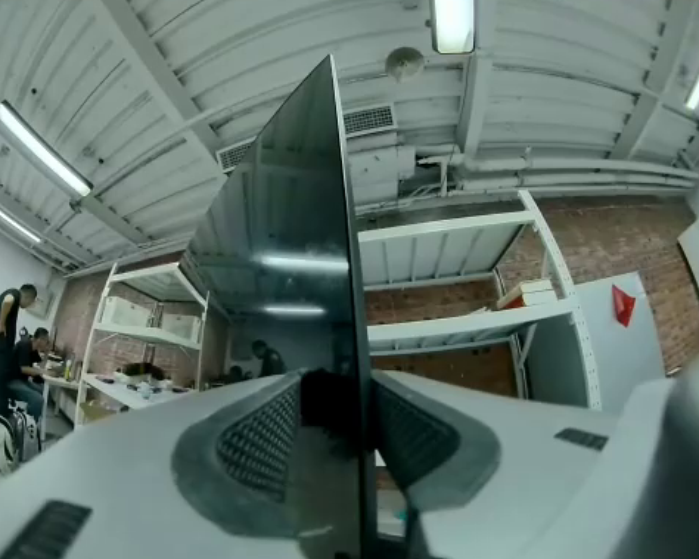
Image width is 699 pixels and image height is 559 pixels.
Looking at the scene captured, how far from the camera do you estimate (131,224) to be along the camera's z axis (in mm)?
2126

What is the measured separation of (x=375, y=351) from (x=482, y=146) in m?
1.809

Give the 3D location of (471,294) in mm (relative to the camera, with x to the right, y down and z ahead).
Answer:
(811, 106, 1405)

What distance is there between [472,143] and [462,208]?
525 millimetres

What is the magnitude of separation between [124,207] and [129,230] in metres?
0.399

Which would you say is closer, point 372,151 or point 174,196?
point 372,151

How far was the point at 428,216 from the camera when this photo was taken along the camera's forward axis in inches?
67.93

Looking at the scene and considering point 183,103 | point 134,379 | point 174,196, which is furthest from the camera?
point 174,196

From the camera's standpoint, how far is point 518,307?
2.500 feet

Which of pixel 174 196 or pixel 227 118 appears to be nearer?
pixel 227 118

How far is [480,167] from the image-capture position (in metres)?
1.305

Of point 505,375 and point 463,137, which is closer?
point 505,375

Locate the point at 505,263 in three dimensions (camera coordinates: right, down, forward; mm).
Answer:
(1122, -100, 1443)

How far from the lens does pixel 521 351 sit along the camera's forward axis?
1.116m

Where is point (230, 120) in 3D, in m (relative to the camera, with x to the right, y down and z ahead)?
(-0.863, -1.176, 1.264)

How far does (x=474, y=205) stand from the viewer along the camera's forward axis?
167.8 centimetres

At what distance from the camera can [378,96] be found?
1213 mm

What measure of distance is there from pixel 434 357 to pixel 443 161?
125.9 centimetres

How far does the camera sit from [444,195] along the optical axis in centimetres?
154.3

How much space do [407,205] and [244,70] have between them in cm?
149.0

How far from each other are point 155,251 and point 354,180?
8.851 ft

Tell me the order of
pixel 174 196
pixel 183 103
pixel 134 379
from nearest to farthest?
1. pixel 183 103
2. pixel 134 379
3. pixel 174 196

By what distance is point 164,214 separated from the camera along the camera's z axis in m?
2.051
